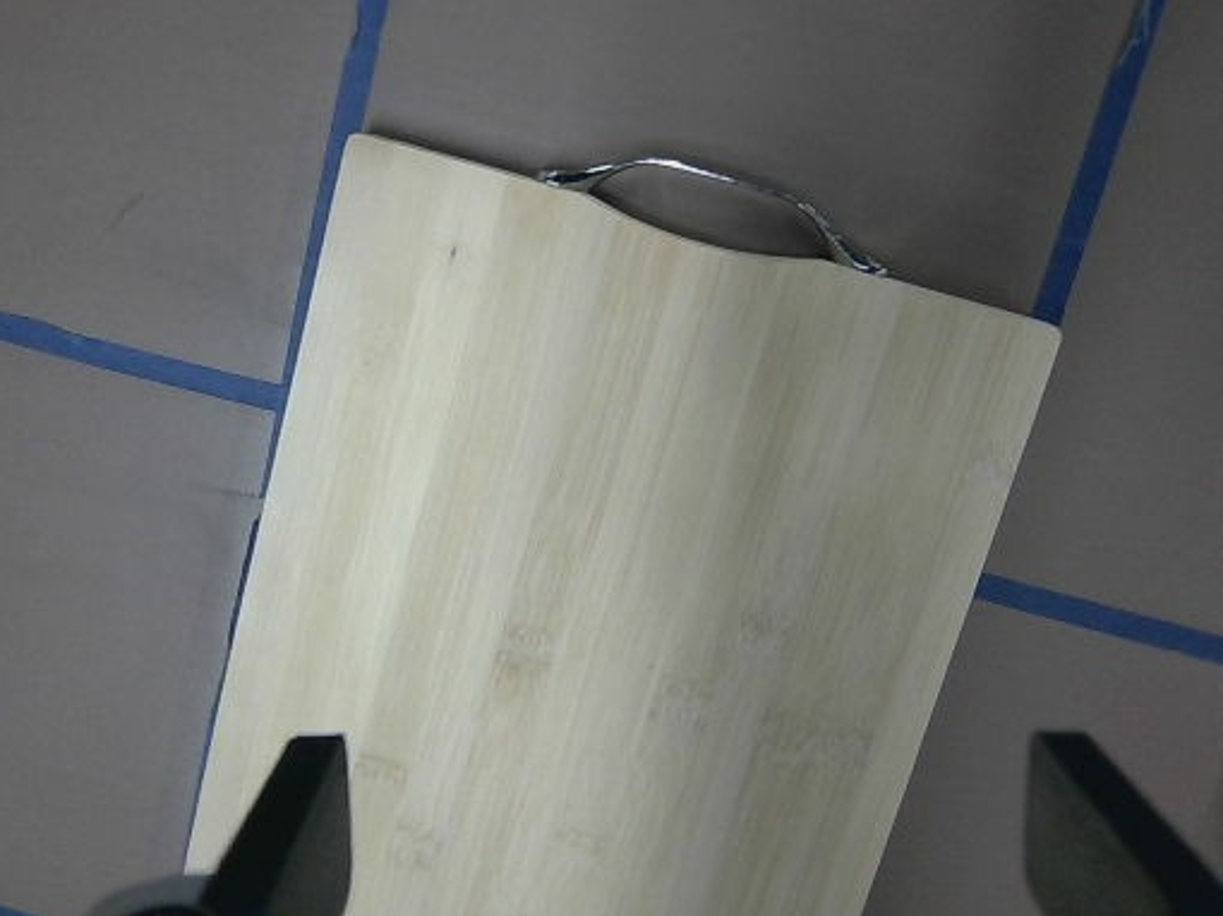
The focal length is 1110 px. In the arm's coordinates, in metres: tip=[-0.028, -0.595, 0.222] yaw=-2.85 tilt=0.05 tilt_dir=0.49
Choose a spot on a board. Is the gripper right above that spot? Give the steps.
Board: at (636, 499)
Going straight down, the gripper lands at: (667, 457)
Error right in the image ≈ -0.011 m
Error up in the image ≈ -0.015 m
Image right, in the arm's axes = (cos(yaw), sin(yaw)) = (cos(-2.85), sin(-2.85)) = (-0.958, -0.287)
Image up, in the arm's axes = (-sin(yaw), cos(yaw)) = (0.287, -0.958)
Move = error right × image right + error up × image up = -0.011 × (-0.958, -0.287) + (-0.015) × (0.287, -0.958) = (0.006, 0.018) m
Target = tip + move = (-0.028, -0.595) + (0.006, 0.018) = (-0.022, -0.577) m
Distance to move = √(0.006² + 0.018²) = 0.019 m
Lined up (within 0.02 m)? 0.019 < 0.02, so yes
